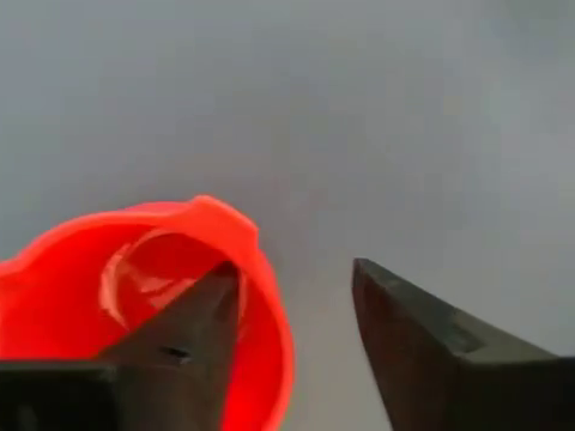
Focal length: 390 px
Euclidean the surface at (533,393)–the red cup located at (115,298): 10.6 cm
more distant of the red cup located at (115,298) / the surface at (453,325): The red cup located at (115,298)
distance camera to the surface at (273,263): 13.2 cm
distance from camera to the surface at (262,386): 10.0 cm
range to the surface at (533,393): 4.5 cm
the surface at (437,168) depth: 12.3 cm
